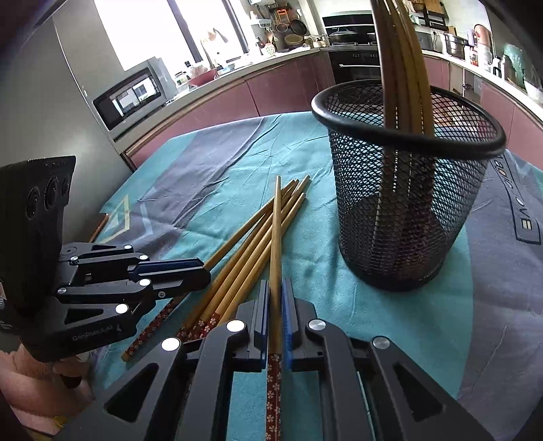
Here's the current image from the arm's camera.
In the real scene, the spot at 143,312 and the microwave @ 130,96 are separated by 90.8 centimetres, point to point.
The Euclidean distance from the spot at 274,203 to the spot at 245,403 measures 14.6 centimetres.
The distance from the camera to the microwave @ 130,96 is 55.3 centimetres.
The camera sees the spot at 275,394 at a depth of 8.3 centimetres.
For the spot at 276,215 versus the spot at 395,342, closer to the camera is the spot at 395,342.
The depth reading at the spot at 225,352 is 6.4 centimetres.
